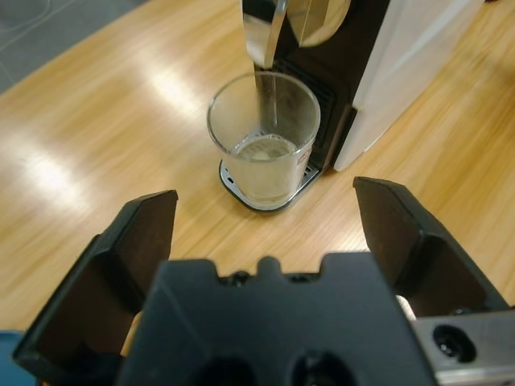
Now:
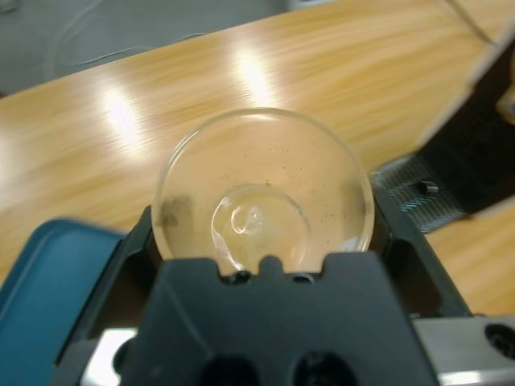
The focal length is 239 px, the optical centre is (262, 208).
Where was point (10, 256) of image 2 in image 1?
out of view
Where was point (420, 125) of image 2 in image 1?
hidden
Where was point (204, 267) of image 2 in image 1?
on the gripper
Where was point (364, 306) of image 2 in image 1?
on the gripper
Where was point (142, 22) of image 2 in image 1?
[20, 78]
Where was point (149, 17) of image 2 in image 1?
[26, 69]
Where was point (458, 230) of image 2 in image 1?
[325, 188]
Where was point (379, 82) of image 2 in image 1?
[215, 63]
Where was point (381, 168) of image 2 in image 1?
hidden
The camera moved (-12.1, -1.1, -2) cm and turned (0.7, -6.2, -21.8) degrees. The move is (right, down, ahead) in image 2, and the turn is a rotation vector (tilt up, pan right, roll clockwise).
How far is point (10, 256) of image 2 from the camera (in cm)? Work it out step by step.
In image 1: out of view, so can't triangulate
Estimated depth ≈ 24.7 cm
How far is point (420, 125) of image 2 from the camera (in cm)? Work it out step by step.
In image 1: hidden, so can't triangulate
Estimated depth ≈ 31.5 cm
